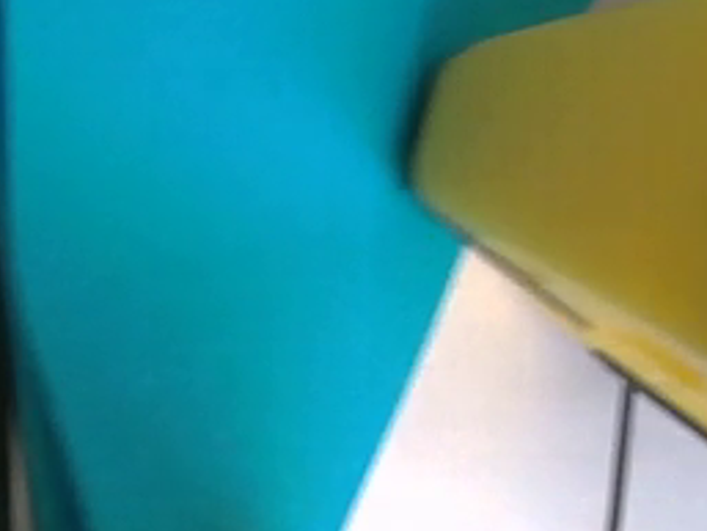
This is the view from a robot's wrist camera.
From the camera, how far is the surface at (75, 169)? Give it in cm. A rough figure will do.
The depth is 8 centimeters.
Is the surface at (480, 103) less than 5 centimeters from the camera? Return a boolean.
false
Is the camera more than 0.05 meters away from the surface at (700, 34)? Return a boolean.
true
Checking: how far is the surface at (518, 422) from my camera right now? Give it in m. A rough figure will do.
About 0.13 meters from the camera.
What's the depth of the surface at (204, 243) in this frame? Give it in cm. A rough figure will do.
Its depth is about 9 centimeters.
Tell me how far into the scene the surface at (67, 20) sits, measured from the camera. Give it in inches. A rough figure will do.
About 3 inches from the camera.
